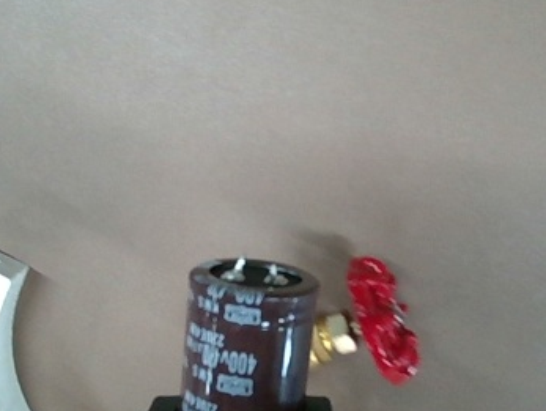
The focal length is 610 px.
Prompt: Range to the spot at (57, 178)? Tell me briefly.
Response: The spot at (57, 178) lies at roughly 273 millimeters from the camera.

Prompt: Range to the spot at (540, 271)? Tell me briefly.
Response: The spot at (540, 271) lies at roughly 261 millimeters from the camera.

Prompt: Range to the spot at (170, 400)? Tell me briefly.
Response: The spot at (170, 400) lies at roughly 157 millimeters from the camera.

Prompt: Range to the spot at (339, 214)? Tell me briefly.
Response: The spot at (339, 214) lies at roughly 265 millimeters from the camera.

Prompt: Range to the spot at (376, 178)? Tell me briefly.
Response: The spot at (376, 178) lies at roughly 262 millimeters from the camera.

